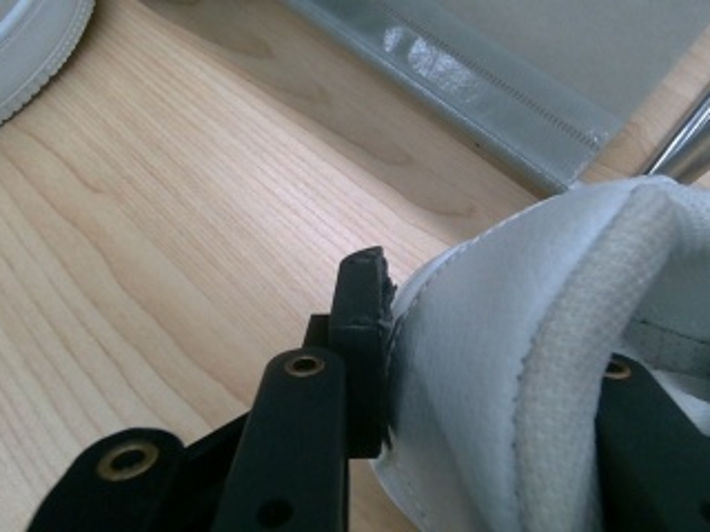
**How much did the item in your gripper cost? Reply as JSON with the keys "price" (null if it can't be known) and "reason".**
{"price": null, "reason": "The photo doesn't show what the item cost."}

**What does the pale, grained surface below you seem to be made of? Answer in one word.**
Wood

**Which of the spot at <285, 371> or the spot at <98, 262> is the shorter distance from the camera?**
Pretty sure it's the spot at <285, 371>.

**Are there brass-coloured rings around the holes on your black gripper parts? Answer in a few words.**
Yes, there are.

